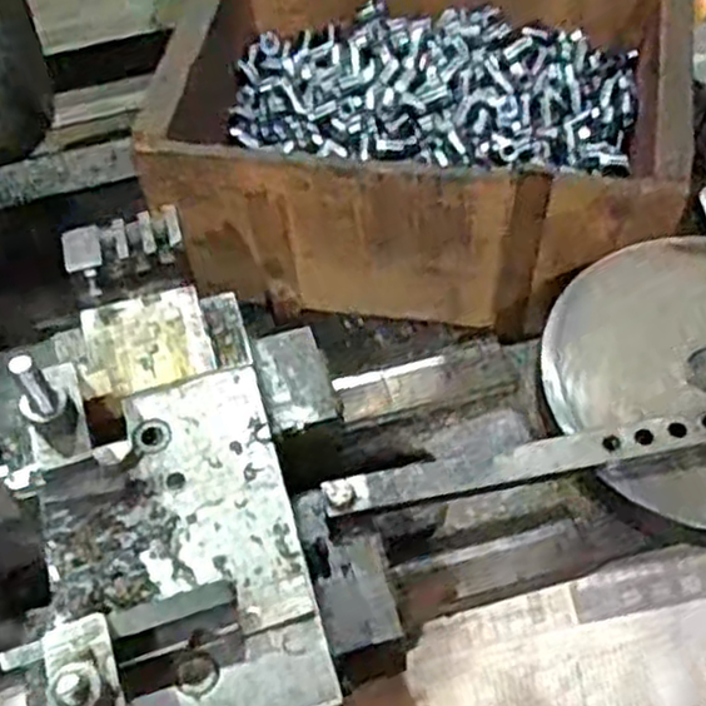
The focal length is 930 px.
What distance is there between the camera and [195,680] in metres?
0.381

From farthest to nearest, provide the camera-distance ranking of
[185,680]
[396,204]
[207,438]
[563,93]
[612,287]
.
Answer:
1. [563,93]
2. [396,204]
3. [612,287]
4. [207,438]
5. [185,680]

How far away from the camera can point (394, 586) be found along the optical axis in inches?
18.60

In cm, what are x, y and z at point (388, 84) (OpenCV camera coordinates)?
(2.6, -19.5, 69.5)

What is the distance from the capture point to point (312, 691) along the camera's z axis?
375 mm

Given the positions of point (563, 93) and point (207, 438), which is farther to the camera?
point (563, 93)

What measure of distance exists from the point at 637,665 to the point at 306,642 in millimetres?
257

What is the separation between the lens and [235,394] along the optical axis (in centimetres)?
45.8

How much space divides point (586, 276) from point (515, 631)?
0.215 m

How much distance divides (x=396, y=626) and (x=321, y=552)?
5.3cm

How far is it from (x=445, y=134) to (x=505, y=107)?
0.049 m

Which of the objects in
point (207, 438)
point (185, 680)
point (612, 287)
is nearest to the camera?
point (185, 680)

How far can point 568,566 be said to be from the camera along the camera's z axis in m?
0.486

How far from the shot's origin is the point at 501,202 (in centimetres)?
59.3

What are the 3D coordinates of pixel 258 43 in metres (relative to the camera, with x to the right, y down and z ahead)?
(-0.076, -0.248, 0.768)

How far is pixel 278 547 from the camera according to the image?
41.1 centimetres

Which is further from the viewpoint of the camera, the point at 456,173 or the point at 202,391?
the point at 456,173

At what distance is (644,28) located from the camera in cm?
71.1

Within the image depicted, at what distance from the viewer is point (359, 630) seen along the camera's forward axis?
17.54 inches

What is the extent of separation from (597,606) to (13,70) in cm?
49.9

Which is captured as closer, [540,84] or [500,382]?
[500,382]

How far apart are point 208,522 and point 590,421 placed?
0.213 metres

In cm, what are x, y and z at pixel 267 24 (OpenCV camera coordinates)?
(-6.9, -26.4, 77.3)
